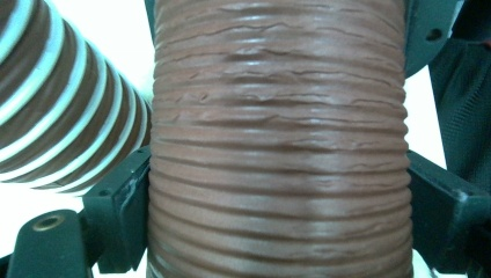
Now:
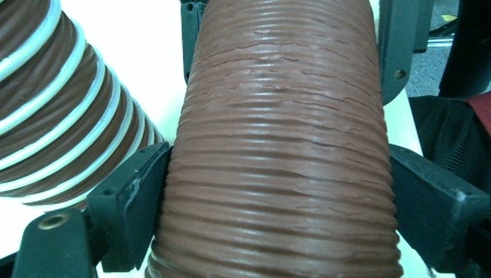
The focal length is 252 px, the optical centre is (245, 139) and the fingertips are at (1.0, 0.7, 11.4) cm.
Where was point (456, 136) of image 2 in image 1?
[470, 83]
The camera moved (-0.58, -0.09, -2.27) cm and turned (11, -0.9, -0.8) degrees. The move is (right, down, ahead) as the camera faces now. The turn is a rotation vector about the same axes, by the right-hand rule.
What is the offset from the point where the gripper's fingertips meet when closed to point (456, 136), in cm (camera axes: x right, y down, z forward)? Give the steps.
Same point in image 1: (470, 83)
Lens distortion: small
Corrected for the turn = (470, 83) rotated by (-11, 0.9, 0.8) degrees = (472, 135)
Parallax in x = 472 - 456 = 16 px
Pixels from centre = 472 - 245 = 227 px
Depth = (focal length * move right - pixels from centre * move ahead) / parallax = (252 * (-0.58) - 227 * (-2.27)) / 16 = (-146.16 - (-515.29)) / 16 = 369.13 / 16 = 23.1 cm
Right of the camera ~ 19.6 cm
Down from the camera ~ -0.3 cm
From the fingertips = (right, down, depth) - fingertips = (19.6, -0.3, 23.1) - (1.0, 0.7, 11.4) = (18.6, -1.0, 11.7) cm
If I closed now, would that point be between the fingertips? no
